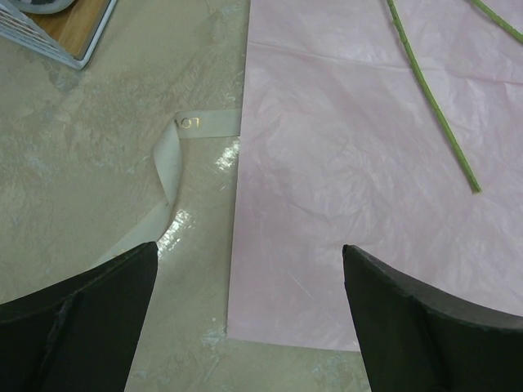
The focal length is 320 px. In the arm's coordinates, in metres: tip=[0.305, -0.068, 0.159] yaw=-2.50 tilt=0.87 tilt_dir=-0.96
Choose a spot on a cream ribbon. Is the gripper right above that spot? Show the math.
Cream ribbon: pixel (167, 163)
Where the gripper would land: (249, 229)
Offset right in the picture ~ -0.069 m
Offset up in the picture ~ 0.058 m
Picture right, in the arm's axes = (cos(yaw), sin(yaw)) = (cos(-2.50), sin(-2.50)) = (-0.801, -0.598)
Picture up, in the arm's axes = (-sin(yaw), cos(yaw)) = (0.598, -0.801)
Move = offset right * picture right + offset up * picture up = -0.069 * (-0.801, -0.598) + 0.058 * (0.598, -0.801) = (0.090, -0.005) m
Goal = tip + move = (0.305, -0.068) + (0.090, -0.005) = (0.395, -0.073) m
Length of the move = sqrt(0.090**2 + (-0.005)**2) = 0.090 m
Lined up (within 0.02 m)? 0.090 >= 0.02, so no
